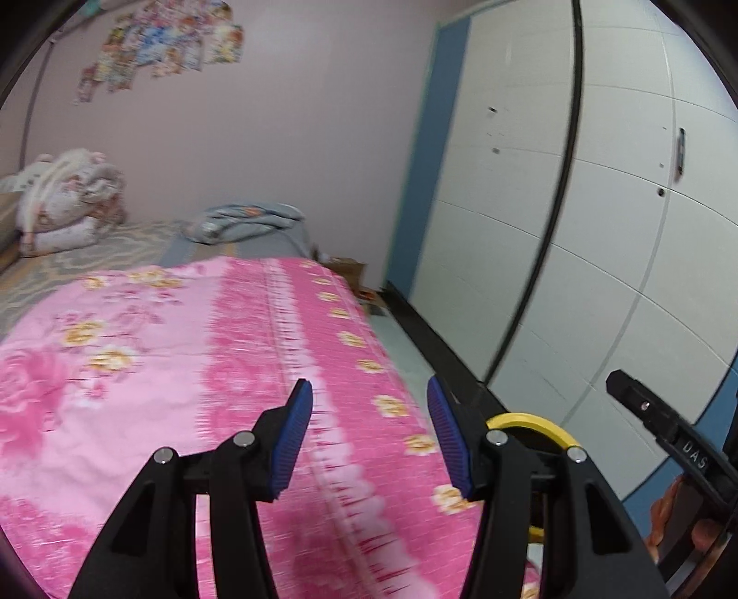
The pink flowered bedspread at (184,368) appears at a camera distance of 0.360 metres.
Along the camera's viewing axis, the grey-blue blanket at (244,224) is 1.112 metres out.
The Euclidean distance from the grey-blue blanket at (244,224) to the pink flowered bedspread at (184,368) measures 0.928 metres.
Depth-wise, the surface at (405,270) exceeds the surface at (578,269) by 1.044 metres.
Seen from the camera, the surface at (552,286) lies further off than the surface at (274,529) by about 0.598 metres.
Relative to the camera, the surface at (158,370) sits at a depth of 0.338 metres.
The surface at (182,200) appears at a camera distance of 1.316 metres.
